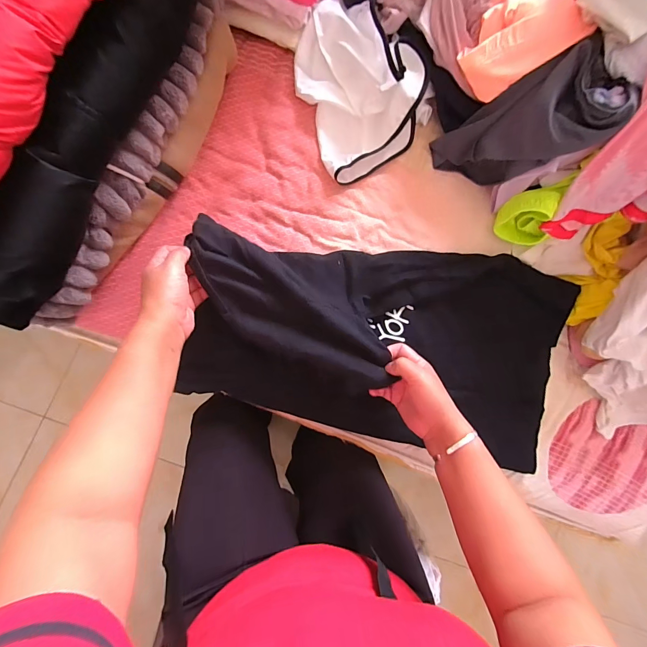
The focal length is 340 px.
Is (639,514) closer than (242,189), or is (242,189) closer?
(242,189)

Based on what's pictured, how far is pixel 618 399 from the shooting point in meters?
0.592

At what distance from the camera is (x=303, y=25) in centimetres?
49.0

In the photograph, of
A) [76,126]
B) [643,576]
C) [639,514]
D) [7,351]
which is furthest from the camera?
[643,576]

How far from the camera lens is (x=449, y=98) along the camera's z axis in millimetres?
520

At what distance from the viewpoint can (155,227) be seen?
0.500 m

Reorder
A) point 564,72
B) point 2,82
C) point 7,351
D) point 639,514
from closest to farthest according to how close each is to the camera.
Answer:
1. point 2,82
2. point 564,72
3. point 639,514
4. point 7,351

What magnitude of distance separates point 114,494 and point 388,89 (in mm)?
578

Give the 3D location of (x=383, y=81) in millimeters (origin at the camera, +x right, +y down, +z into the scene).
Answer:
(83, -333, 472)

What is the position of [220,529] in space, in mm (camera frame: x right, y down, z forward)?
(-135, 270, 441)

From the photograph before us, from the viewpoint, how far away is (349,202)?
53.8cm

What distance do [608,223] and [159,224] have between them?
69.1cm

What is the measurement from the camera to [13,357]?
0.874m

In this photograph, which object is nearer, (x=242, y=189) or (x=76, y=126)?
(x=76, y=126)

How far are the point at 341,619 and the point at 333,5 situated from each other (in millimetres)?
713

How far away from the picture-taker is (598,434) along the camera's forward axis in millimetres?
595

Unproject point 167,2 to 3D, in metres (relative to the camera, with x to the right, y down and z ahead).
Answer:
(-0.158, -0.324, 0.343)

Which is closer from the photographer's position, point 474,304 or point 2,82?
point 2,82

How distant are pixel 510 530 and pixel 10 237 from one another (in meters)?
0.566

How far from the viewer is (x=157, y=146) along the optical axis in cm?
42.1

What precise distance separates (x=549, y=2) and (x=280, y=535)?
2.617 feet

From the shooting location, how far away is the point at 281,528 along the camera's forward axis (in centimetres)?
51.4

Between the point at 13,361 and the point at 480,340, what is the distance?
3.663 feet
